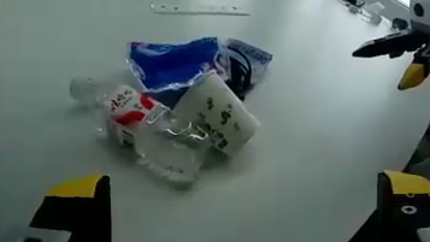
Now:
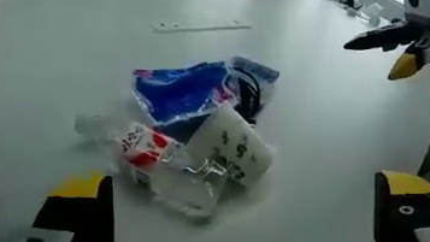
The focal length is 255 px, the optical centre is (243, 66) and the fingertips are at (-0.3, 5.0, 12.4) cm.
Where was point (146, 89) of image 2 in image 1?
[139, 58]
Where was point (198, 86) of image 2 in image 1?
[190, 59]
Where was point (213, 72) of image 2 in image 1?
[206, 48]
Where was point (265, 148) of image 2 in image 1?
[249, 119]
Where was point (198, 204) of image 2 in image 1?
[180, 168]
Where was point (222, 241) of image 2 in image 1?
[204, 208]
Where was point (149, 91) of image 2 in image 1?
[142, 60]
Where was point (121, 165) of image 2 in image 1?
[108, 127]
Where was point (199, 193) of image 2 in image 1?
[181, 158]
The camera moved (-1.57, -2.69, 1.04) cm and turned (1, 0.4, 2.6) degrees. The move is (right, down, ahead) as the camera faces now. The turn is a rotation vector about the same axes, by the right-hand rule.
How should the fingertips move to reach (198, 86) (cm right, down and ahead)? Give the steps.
In image 1: (190, 59)
Lens distortion: small
Corrected for the turn = (190, 59) rotated by (-1, -0.4, -2.6) degrees = (188, 66)
Shift in y = 66 - 86 = -20 px
Pixels from centre = 66 - 66 = 0 px
Depth = (focal length · move down - pixels from centre · move ahead) / shift = (255 · (-2.69) - 0 · 1.04) / (-20) = (-685.95 - 0) / (-20) = -685.95 / (-20) = 34.3 cm
Right of the camera = (x - centre x) · depth / focal length = (198 - 243) · 34.3 / 255 = -6.1 cm
Down from the camera = (y - centre y) · depth / focal length = (86 - 66) · 34.3 / 255 = 2.7 cm
Offset = (right, down, depth) - fingertips = (-6.1, 2.7, 34.3) - (-0.3, 5.0, 12.4) = (-5.8, -2.3, 21.9) cm
Between the fingers? no
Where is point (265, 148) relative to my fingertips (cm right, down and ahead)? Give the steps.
In image 1: (249, 119)
Lens distortion: too large to triangulate
Depth ≈ 26.4 cm
Right of the camera ≈ 2.4 cm
Down from the camera ≈ 8.8 cm
Offset = (right, down, depth) - fingertips = (2.4, 8.8, 26.4) - (-0.3, 5.0, 12.4) = (2.7, 3.8, 14.0) cm
Between the fingers? no
